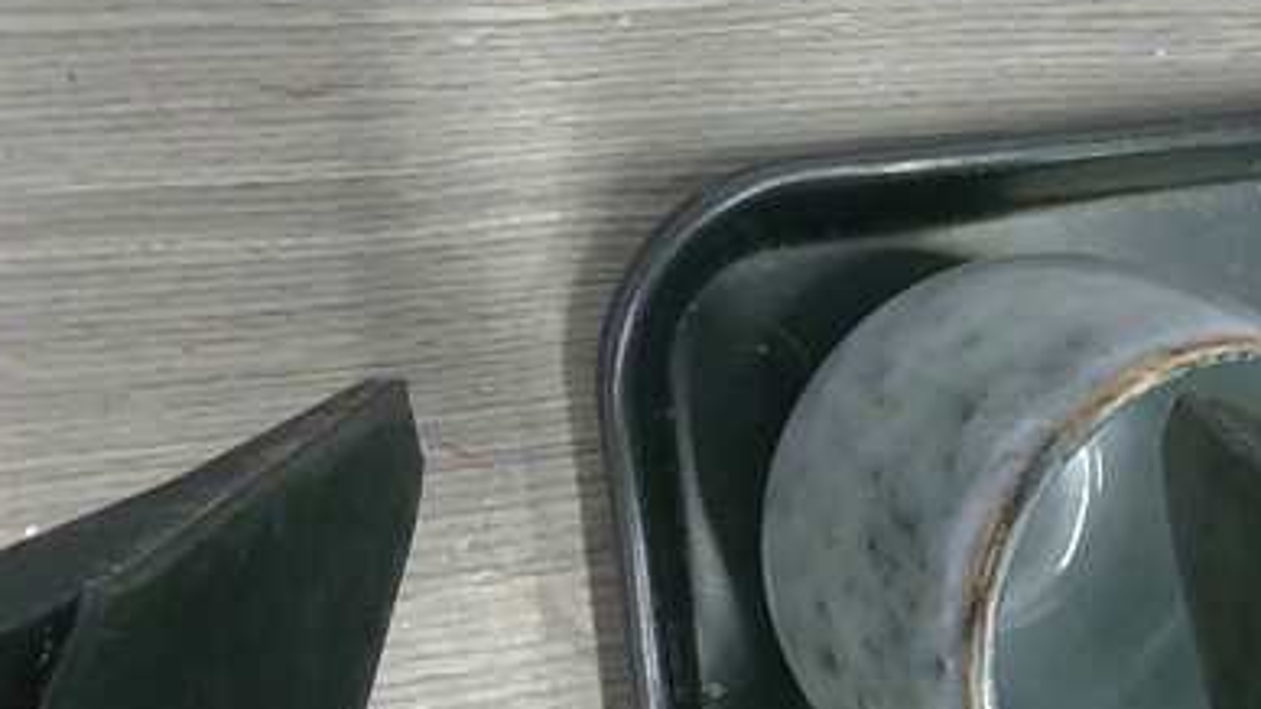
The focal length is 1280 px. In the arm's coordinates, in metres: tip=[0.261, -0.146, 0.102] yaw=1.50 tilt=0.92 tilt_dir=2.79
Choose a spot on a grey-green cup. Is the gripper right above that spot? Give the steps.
Grey-green cup: at (970, 554)
Where the gripper would land: (653, 364)
Error right in the picture ≈ 0.024 m
Error up in the picture ≈ -0.018 m
Picture right, in the arm's axes = (cos(yaw), sin(yaw)) = (cos(1.50), sin(1.50)) = (0.071, 0.997)
Picture up, in the arm's axes = (-sin(yaw), cos(yaw)) = (-0.997, 0.071)
Move = error right × picture right + error up × picture up = 0.024 × (0.071, 0.997) + (-0.018) × (-0.997, 0.071) = (0.020, 0.023) m
New position = tip + move = (0.261, -0.146) + (0.020, 0.023) = (0.281, -0.123) m
Length of the move = √(0.020² + 0.023²) = 0.030 m
Lined up (within 0.02 m)? 0.030 ≥ 0.02, so no
